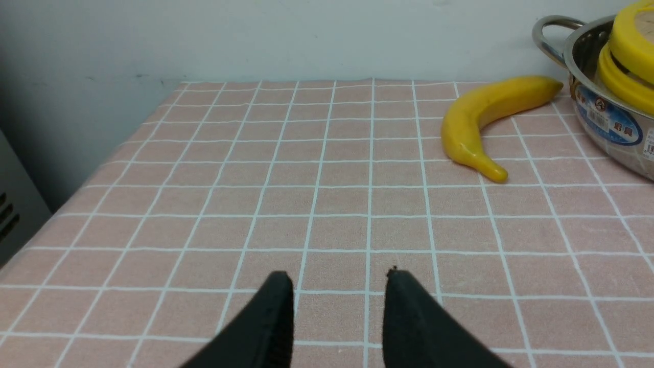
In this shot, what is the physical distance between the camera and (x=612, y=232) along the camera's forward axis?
322 mm

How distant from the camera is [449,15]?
1.618 ft

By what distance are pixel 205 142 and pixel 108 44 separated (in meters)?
0.215

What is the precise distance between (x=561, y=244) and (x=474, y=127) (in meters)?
0.127

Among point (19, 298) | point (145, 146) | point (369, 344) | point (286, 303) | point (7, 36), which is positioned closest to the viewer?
point (286, 303)

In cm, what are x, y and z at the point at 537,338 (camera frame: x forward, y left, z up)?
(25.8, -11.6, -8.3)

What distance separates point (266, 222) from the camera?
1.156 ft

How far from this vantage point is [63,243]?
1.124 feet

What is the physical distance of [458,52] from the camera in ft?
1.703

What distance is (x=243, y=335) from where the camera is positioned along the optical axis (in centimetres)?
8.3

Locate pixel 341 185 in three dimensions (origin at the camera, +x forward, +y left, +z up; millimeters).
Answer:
(384, -10, 3)

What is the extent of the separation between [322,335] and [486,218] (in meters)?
0.153

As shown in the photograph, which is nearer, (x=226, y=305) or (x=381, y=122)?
(x=226, y=305)

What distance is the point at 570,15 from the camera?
478mm

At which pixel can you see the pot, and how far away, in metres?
[603,128], 0.365 metres

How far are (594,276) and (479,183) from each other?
11.2 centimetres

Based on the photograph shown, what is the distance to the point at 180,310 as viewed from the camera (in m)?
0.289
